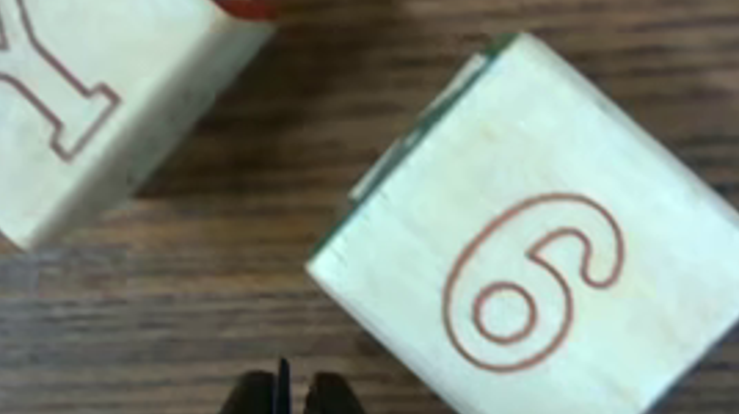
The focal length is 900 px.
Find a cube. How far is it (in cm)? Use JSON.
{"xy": [539, 258], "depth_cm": 7.7}
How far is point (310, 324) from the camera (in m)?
0.111
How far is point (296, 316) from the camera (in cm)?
11.1
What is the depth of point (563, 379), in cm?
7.8
